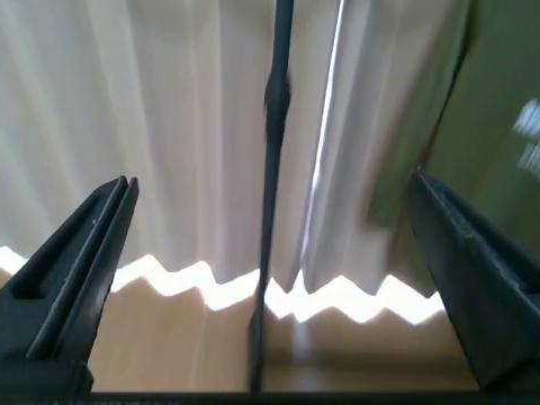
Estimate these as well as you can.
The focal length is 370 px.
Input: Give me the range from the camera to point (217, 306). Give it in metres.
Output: 1.088
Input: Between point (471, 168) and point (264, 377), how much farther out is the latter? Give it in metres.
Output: 0.411
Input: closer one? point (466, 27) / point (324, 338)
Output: point (466, 27)
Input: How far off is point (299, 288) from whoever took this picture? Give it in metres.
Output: 1.045
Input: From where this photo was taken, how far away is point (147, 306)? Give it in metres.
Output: 1.082
